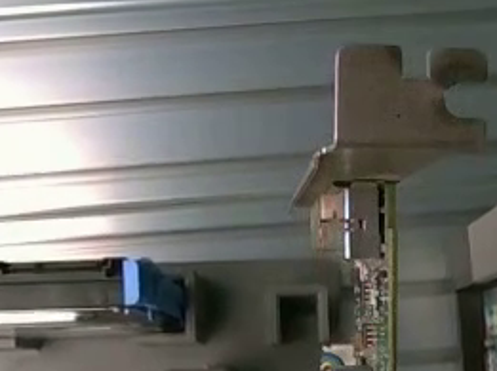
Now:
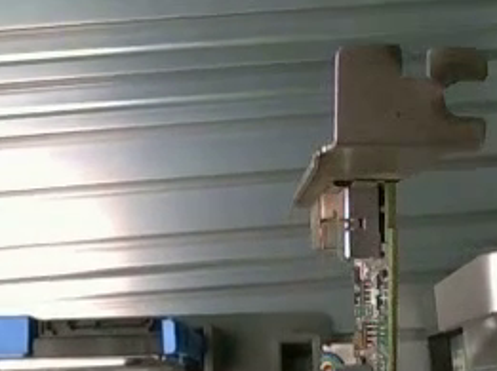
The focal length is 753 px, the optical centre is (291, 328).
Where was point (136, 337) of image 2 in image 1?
[89, 284]
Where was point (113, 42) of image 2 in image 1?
out of view
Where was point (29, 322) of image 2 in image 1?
out of view
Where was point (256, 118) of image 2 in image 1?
[249, 25]
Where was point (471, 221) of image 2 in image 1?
out of view
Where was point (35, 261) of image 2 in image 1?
out of view
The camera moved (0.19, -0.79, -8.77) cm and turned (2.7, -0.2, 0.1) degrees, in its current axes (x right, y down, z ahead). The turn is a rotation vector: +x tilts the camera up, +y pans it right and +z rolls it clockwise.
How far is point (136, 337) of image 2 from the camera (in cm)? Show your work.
Match in image 1: (89, 284)
Lens distortion: small
Corrected for the turn = (89, 284) rotated by (-2.7, 0.2, -0.1) degrees = (92, 320)
Disparity in x = 92 - 136 = -44 px
Pixels from centre = 92 - 291 = -199 px
Depth = (focal length * move right - pixels from centre * move ahead) / disparity = (753 * 0.19 - (-199) * (-8.77)) / (-44) = (143.07 - 1745.23) / (-44) = -1602.16 / (-44) = 36.4 cm
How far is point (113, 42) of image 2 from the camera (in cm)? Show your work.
Match in image 1: out of view, so can't triangulate
Depth ~ 54.3 cm
